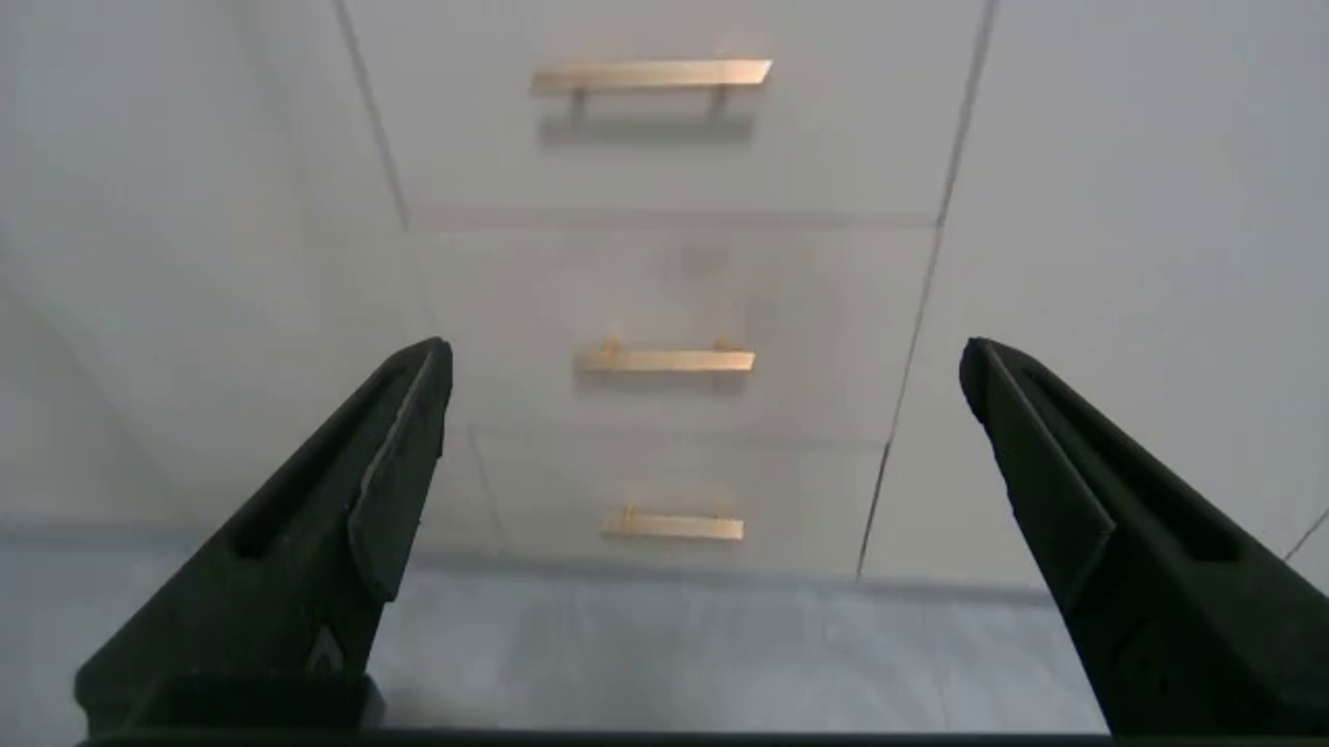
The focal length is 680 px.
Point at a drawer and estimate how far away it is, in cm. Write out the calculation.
Location: (827, 142)
Edges: (378, 113), (958, 113)
Apparent size = 958 − 378 = 580 px
Physical size ≈ 38.7 cm
Distance = focal length × physical size ÷ apparent size = 680 × 38.7 ÷ 580 = 45.4 cm
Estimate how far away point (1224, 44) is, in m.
0.387
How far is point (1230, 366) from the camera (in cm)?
53.3
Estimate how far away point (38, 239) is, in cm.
59.6
